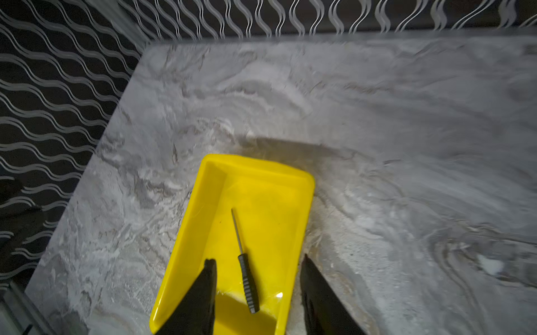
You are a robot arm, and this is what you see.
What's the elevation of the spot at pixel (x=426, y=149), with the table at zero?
0.0 inches
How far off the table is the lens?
12.4 inches
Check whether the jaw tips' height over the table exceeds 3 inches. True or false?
true
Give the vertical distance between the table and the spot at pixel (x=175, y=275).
2.6 inches
